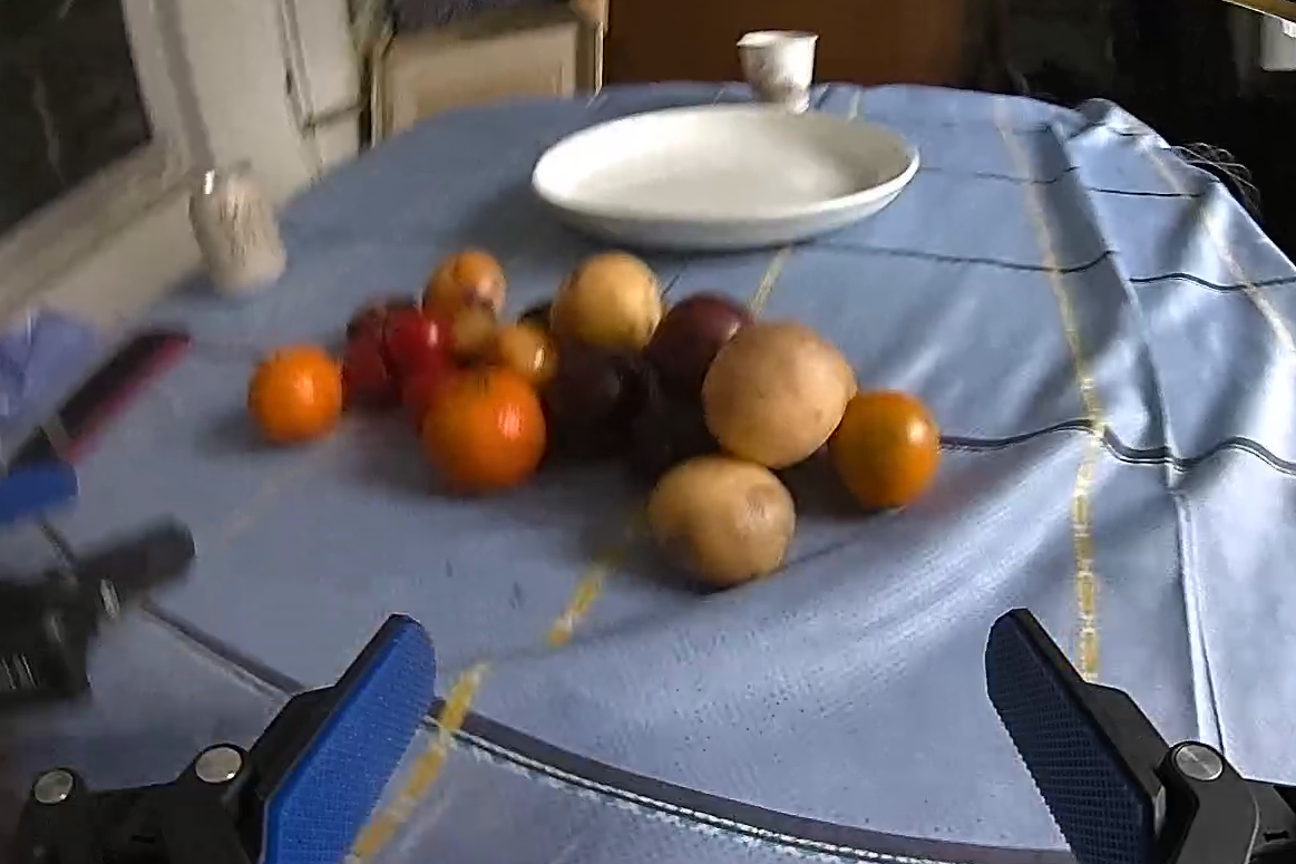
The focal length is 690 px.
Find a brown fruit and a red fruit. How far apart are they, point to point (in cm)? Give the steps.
Brown fruit: at (780, 387), depth ≈ 19.4 cm
Red fruit: at (416, 342), depth ≈ 27.1 cm
Offset in the image plane ≈ 14.7 cm
Depth offset = 27.1 − 19.4 = 7.7 cm
Straight-line distance = √(offset in the image plane² + depth offset²) = √(14.7² + 7.7²) = 16.6 cm
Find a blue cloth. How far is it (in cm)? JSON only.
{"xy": [707, 845], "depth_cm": 13.1}
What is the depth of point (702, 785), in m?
0.142
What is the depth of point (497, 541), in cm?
21.4
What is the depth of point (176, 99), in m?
1.022
